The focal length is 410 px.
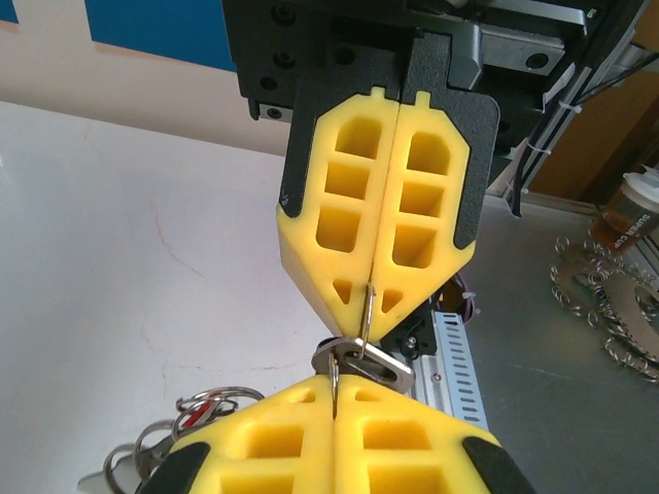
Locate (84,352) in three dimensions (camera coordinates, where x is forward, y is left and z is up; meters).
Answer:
(0.418, 0.255, -0.110)

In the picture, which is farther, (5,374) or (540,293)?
(540,293)

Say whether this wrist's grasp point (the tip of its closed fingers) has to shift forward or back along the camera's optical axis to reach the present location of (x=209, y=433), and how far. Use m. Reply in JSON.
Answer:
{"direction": "back", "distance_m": 0.025}

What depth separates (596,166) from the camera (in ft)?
3.32

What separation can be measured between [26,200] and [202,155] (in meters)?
0.27

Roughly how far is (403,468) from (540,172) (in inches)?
43.66

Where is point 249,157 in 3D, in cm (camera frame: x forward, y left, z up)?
(73.0, 14.5, 15.9)

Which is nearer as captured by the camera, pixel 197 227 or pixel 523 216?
pixel 197 227

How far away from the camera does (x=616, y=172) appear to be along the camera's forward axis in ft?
3.31

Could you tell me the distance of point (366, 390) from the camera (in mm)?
83

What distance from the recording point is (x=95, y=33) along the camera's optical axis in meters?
0.65

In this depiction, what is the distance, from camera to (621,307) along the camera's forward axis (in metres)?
0.62

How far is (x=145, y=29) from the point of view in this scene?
0.64 m

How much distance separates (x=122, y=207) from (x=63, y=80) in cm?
31.7

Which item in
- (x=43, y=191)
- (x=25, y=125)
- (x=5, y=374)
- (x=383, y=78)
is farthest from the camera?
(x=25, y=125)

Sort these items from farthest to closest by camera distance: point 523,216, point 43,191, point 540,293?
point 523,216 → point 540,293 → point 43,191

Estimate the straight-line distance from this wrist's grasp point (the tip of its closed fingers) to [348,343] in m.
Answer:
0.01

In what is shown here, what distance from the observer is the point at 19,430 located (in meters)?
0.36

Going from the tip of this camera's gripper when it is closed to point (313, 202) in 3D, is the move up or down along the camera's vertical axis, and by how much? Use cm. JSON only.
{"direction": "up", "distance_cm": 4.5}

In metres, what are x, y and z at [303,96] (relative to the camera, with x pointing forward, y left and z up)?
(0.099, 0.007, 0.037)

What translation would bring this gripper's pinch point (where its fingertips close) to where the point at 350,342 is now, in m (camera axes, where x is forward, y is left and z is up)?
(0.003, -0.003, 0.012)

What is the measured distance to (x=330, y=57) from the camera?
4.07 inches

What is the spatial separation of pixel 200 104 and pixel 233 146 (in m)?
0.09

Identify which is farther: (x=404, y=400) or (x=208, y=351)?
(x=208, y=351)

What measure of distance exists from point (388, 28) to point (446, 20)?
15 millimetres

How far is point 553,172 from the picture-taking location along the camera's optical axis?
1.01 m

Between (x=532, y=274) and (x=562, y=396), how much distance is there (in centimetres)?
21.7
